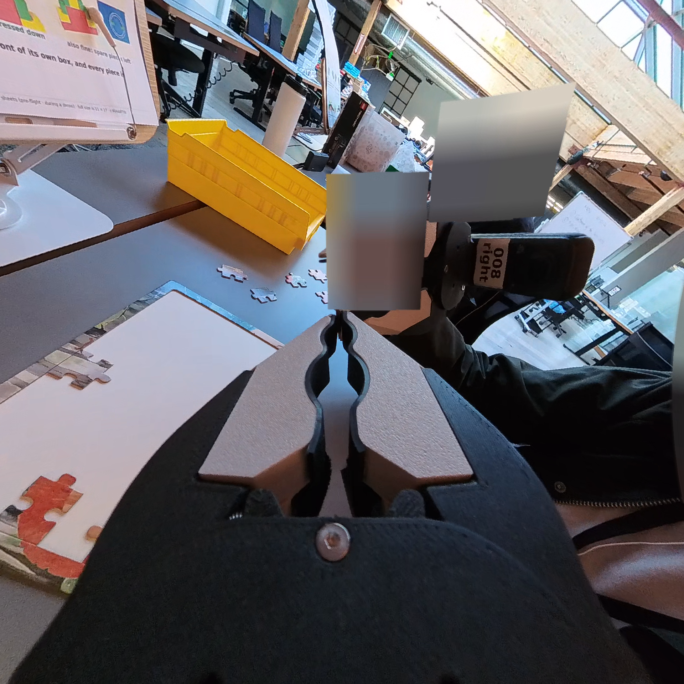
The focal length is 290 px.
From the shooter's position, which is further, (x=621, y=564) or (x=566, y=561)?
(x=621, y=564)

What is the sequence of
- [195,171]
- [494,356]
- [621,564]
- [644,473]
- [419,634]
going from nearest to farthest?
[419,634]
[621,564]
[644,473]
[494,356]
[195,171]

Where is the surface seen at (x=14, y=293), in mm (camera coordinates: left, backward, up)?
(322, -282, 48)

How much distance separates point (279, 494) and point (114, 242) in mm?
463

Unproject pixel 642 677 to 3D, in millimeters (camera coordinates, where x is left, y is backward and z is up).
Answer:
(-42, -40, -47)

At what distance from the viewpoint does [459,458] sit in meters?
0.068

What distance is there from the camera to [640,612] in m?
0.256

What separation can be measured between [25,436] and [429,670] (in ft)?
1.029

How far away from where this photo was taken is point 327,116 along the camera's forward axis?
116.6cm

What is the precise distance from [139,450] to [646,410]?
1.710 feet

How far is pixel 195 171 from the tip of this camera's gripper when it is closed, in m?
0.551

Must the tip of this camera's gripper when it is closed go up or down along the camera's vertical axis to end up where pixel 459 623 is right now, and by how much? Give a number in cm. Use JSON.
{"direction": "down", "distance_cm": 5.5}

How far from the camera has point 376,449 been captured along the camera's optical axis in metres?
0.070

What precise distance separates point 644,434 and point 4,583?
0.554 m

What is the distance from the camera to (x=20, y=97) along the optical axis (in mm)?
233

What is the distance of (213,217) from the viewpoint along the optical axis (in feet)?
1.814

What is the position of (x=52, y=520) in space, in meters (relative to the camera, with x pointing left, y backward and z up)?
(0.202, -0.200, -0.124)

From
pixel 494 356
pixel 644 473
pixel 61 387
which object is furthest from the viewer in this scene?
pixel 494 356

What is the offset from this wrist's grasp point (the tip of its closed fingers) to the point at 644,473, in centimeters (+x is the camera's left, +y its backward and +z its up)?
(-32.1, -15.2, -15.4)

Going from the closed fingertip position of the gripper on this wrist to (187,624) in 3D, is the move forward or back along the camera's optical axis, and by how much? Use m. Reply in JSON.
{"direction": "back", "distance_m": 0.111}

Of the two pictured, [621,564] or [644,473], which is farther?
[644,473]

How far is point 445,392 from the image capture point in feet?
0.284

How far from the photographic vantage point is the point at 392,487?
2.69 inches

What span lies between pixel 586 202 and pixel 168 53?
4.165m

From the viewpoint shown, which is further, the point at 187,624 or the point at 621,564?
the point at 621,564

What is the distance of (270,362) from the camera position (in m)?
0.100

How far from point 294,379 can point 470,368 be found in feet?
1.234
